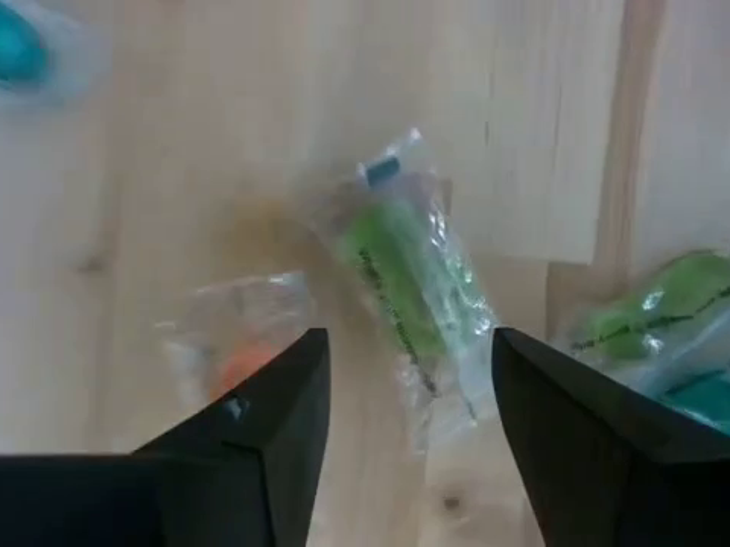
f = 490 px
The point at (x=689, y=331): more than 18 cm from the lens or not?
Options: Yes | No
No
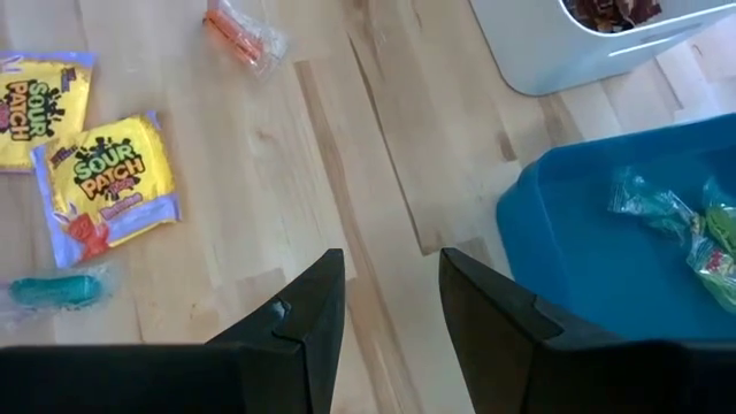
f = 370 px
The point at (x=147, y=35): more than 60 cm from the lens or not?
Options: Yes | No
No
